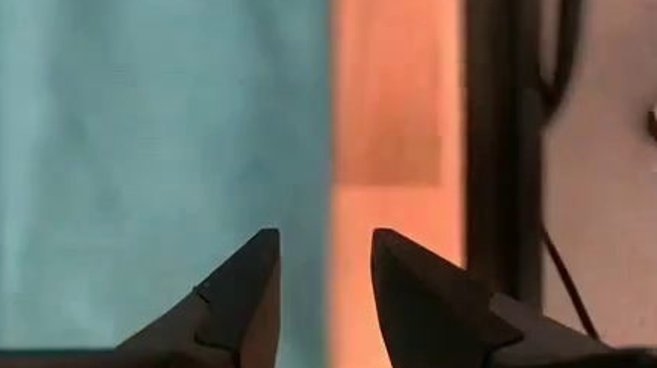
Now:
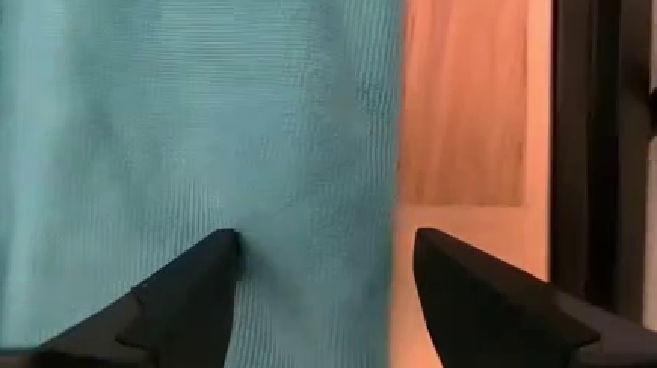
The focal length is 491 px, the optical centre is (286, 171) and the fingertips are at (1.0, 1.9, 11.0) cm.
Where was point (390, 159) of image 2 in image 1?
[326, 155]
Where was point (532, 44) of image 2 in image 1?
[445, 50]
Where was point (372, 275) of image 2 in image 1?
[312, 250]
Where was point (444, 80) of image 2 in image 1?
[371, 79]
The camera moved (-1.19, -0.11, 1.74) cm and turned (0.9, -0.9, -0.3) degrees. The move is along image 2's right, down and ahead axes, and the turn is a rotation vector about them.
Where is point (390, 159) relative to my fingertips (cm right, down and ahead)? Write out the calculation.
Match in image 1: (326, 155)
Lens distortion: small
Corrected for the turn = (326, 155) rotated by (-0.9, 0.9, 0.3) degrees = (334, 163)
Parallax in x = 334 - 390 = -56 px
Pixels from centre = 334 - 286 = 48 px
Depth = (focal length · move right - pixels from centre · move ahead) / parallax = (491 · (-1.19) - 48 · 1.74) / (-56) = (-584.29 - 83.52) / (-56) = -667.81 / (-56) = 11.9 cm
Right of the camera = (x - centre x) · depth / focal length = (390 - 286) · 11.9 / 491 = 2.5 cm
Down from the camera = (y - centre y) · depth / focal length = (159 - 171) · 11.9 / 491 = -0.3 cm
Offset = (right, down, depth) - fingertips = (2.5, -0.3, 11.9) - (1.0, 1.9, 11.0) = (1.5, -2.2, 0.9) cm
Is that point where the fingertips would close? no
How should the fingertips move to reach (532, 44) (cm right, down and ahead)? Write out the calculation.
Match in image 1: (445, 50)
Lens distortion: small
Corrected for the turn = (445, 50) rotated by (-0.9, 0.9, 0.3) degrees = (454, 58)
Parallax in x = 454 - 532 = -78 px
Pixels from centre = 454 - 286 = 168 px
Depth = (focal length · move right - pixels from centre · move ahead) / parallax = (491 · (-1.19) - 168 · 1.74) / (-78) = (-584.29 - 292.32) / (-78) = -876.61 / (-78) = 11.2 cm
Right of the camera = (x - centre x) · depth / focal length = (532 - 286) · 11.2 / 491 = 5.6 cm
Down from the camera = (y - centre y) · depth / focal length = (44 - 171) · 11.2 / 491 = -2.9 cm
Offset = (right, down, depth) - fingertips = (5.6, -2.9, 11.2) - (1.0, 1.9, 11.0) = (4.6, -4.8, 0.2) cm
Is that point where the fingertips would close? no
